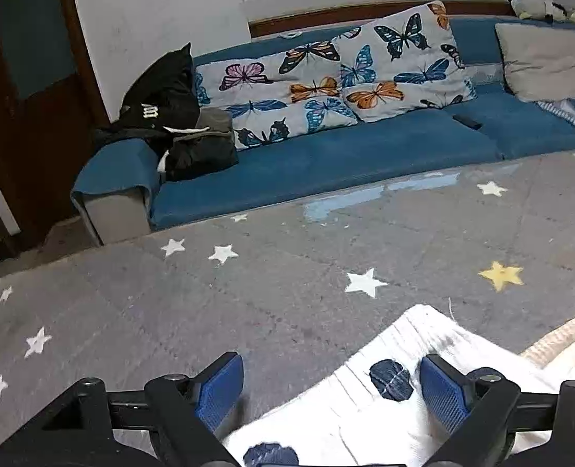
* **depth of the star-patterned table cover at x=277, y=275:** 250 millimetres
* **nearer item, the surface at x=24, y=388 vs the surface at x=406, y=70:** the surface at x=24, y=388
* **depth to the surface at x=335, y=342:** 193 millimetres
* **the surface at x=383, y=408 z distance from camera:** 133 millimetres
* **camera-to-surface at x=124, y=205 distance:** 1073 millimetres
* **depth reading for the surface at x=110, y=92:** 1683 millimetres
* **sensor-to-surface at x=479, y=2 distance:** 1831 millimetres
